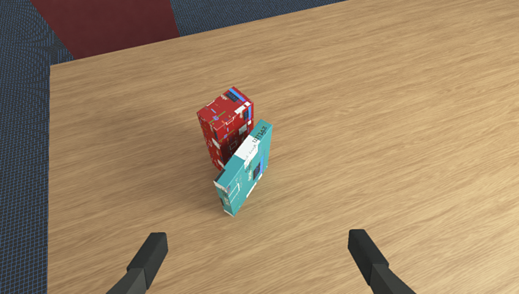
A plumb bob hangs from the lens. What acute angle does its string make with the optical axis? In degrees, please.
29 deg.
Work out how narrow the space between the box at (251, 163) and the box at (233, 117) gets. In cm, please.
2.1 cm.
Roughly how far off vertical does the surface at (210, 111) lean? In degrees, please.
90 deg.
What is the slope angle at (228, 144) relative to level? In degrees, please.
90 deg.
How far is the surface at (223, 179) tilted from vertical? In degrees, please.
90 deg.
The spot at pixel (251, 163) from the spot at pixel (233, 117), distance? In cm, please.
8.4 cm.
